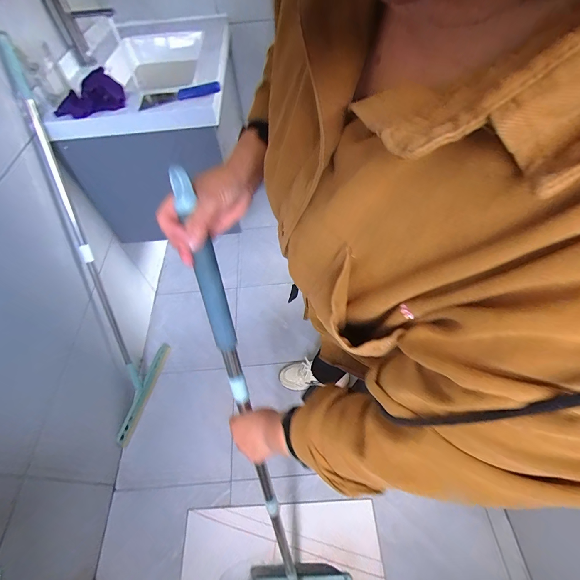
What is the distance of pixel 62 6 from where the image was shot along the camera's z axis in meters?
0.840

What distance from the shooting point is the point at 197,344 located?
4.598ft

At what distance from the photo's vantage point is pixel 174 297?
1.495m

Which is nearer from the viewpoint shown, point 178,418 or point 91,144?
point 91,144

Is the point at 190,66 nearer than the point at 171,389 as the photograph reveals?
No

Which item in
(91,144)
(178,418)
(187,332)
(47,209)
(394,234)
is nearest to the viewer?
(394,234)

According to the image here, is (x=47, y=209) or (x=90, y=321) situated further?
(x=90, y=321)

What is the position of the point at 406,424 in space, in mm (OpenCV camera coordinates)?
(81, 94, 214)

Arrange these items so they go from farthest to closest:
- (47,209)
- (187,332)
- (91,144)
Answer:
(187,332), (91,144), (47,209)

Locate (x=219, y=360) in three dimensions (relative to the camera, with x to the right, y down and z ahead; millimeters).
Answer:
(-310, 312, 1353)

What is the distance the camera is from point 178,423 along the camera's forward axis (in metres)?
1.190

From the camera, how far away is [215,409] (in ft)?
4.015

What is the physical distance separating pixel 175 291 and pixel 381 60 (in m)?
1.499

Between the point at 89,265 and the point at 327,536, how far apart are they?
44.01 inches

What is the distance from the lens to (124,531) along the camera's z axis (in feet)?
3.196

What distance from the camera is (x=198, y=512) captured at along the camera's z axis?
1.007 m

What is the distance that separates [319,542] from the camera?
930mm

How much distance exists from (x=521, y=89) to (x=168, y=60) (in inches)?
64.77

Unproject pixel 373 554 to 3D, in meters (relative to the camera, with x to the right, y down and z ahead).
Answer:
(0.249, 0.791, 0.919)

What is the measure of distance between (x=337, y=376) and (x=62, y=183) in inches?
40.98

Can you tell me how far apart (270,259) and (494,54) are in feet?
5.150

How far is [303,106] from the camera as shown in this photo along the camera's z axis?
205mm

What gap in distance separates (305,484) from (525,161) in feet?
3.793
